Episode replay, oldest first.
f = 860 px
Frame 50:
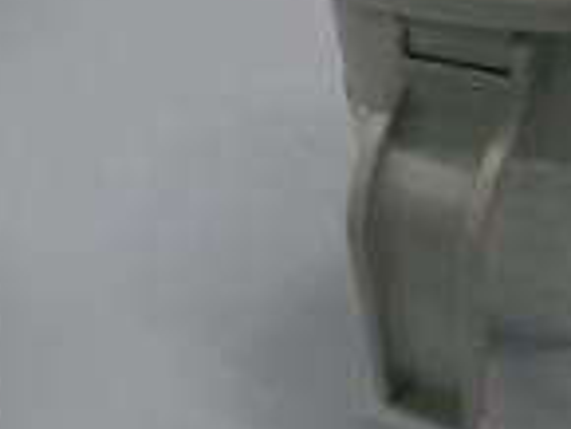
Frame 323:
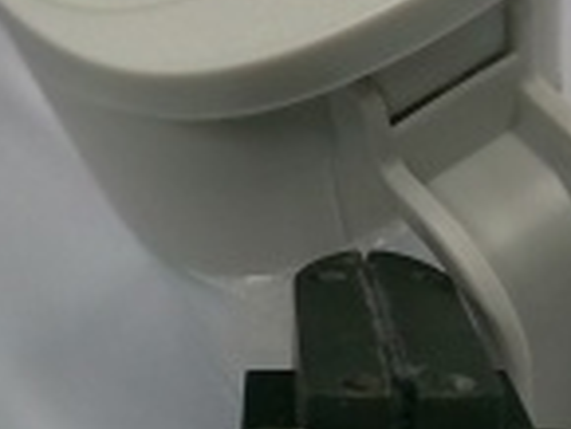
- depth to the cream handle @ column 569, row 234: 9.7 centimeters
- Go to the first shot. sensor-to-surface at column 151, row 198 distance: 26.0 centimeters
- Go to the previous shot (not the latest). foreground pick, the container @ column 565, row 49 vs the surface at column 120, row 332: the container @ column 565, row 49
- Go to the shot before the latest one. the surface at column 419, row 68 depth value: 13.4 centimeters
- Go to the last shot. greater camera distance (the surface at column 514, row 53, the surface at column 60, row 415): the surface at column 60, row 415
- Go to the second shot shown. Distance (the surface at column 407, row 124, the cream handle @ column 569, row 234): 2.4 centimeters
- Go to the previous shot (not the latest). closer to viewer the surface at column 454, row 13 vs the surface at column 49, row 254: the surface at column 454, row 13
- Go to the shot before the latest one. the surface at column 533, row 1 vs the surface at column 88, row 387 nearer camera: the surface at column 533, row 1
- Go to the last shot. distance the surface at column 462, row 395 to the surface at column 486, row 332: 1.7 centimeters
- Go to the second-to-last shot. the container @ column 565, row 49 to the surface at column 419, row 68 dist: 2.2 centimeters
